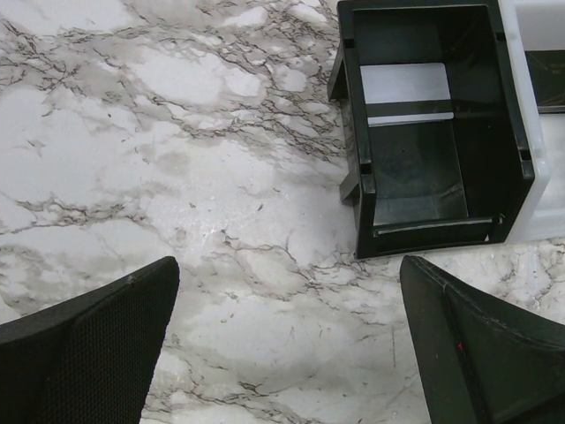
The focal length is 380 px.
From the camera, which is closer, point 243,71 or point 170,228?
point 170,228

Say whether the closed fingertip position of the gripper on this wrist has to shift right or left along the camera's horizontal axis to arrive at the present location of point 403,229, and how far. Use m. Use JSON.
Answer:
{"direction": "right", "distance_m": 0.085}

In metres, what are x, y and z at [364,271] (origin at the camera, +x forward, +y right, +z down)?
(0.310, 0.068, 0.049)

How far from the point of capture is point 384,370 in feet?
0.977

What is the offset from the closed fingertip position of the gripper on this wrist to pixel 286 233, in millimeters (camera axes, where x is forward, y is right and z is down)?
(166, 1, -3)

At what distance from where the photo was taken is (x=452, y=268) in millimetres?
312

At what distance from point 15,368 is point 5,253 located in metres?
0.295

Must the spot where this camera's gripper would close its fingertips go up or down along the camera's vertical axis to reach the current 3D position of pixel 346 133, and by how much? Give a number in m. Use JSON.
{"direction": "up", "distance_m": 0.087}

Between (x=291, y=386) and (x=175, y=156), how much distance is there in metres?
0.207

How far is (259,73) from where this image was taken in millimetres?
339

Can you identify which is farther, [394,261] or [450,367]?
[394,261]

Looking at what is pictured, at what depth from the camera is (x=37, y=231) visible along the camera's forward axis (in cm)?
31.2

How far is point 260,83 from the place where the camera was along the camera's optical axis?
337mm

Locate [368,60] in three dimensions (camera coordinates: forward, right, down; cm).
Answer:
(32.6, 7.5, -13.0)

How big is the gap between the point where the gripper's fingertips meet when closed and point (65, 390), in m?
0.085

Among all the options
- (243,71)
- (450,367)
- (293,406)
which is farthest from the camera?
(243,71)

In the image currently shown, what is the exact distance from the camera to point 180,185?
1.051 ft

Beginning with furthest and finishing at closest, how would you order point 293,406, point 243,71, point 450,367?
point 243,71 → point 293,406 → point 450,367

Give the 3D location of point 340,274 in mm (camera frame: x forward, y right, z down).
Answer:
(310, 48, 51)

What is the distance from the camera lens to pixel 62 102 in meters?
0.331

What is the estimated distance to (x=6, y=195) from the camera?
31.7 centimetres

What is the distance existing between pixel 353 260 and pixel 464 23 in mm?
204

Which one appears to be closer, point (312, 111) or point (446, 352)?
point (446, 352)

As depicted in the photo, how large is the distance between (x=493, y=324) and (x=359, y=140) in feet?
0.602

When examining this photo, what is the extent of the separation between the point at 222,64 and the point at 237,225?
0.471ft

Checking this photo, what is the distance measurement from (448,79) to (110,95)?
0.292 meters

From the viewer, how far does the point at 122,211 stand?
31.6cm
